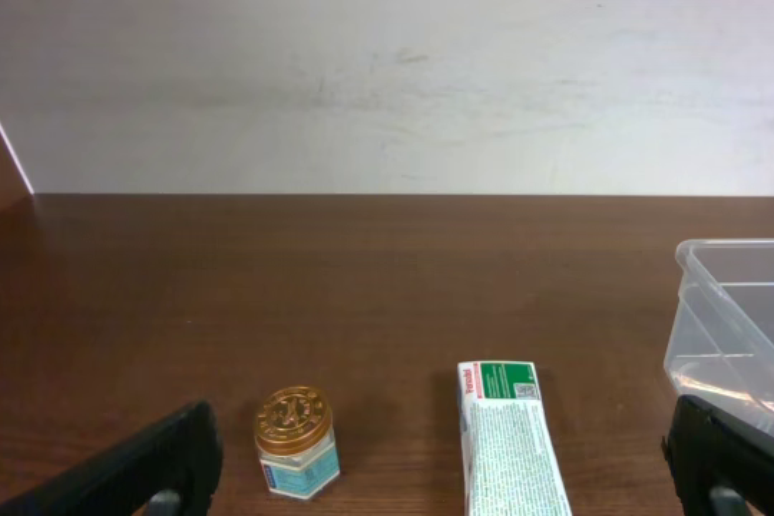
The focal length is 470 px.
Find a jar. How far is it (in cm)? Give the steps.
Pixel: (295, 439)
Endpoints: (258, 449), (334, 438)
Size in pixels = sqrt((334 - 258)**2 + (449 - 438)**2) = 77 px
Real size ~ 3.9 cm
Depth = focal length * real size / size in pixels = 470 * 3.9 / 77 = 23.8 cm
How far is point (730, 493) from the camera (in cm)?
7.8
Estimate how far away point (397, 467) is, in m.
0.275
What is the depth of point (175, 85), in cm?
56.6
